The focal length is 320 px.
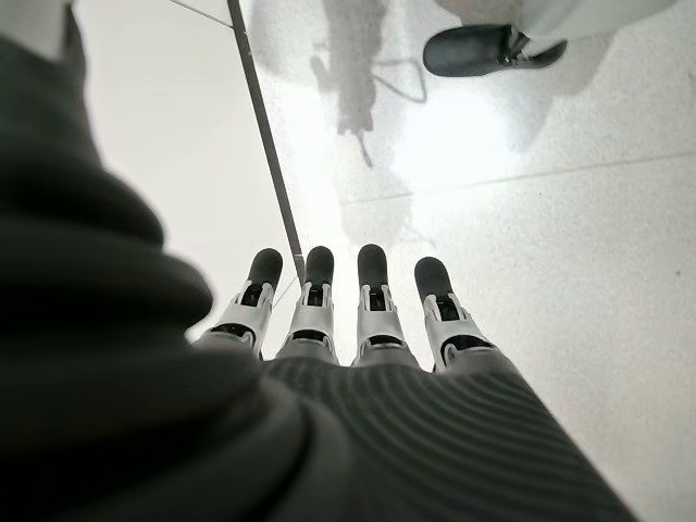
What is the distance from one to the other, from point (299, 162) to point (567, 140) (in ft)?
1.37

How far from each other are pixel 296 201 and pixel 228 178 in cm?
20.0

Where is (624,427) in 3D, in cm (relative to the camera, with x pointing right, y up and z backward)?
(60.2, -32.3, -61.9)

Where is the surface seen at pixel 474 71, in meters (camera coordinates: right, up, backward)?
(0.223, 0.276, -0.461)

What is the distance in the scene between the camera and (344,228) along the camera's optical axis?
61.4cm

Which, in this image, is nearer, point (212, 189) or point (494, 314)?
point (212, 189)

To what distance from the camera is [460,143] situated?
0.51 metres

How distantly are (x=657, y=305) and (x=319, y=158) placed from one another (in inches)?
23.98

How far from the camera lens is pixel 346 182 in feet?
1.90

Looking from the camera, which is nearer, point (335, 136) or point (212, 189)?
point (212, 189)

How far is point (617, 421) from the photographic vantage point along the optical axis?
24.39 inches

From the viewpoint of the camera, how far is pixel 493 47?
0.43 m

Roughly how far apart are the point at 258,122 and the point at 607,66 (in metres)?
0.50

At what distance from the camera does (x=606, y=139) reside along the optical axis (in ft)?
1.50

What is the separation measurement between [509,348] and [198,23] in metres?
0.72

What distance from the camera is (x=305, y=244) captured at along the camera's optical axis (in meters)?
0.65

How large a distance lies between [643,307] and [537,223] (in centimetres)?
22.4

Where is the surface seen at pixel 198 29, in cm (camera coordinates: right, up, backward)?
(-14.4, 27.9, -38.4)

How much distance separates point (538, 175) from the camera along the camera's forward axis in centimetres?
50.1

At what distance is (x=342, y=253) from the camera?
0.64m
